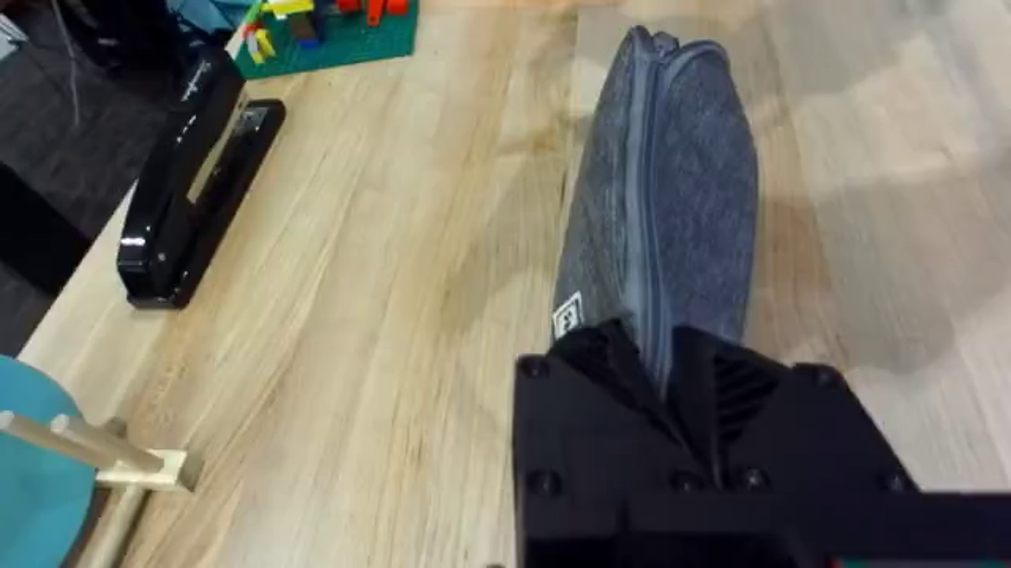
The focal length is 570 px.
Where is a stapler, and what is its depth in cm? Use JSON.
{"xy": [188, 199], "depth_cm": 35.5}
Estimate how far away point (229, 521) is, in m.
0.26
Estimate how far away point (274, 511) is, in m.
0.26
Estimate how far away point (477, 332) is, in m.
0.30
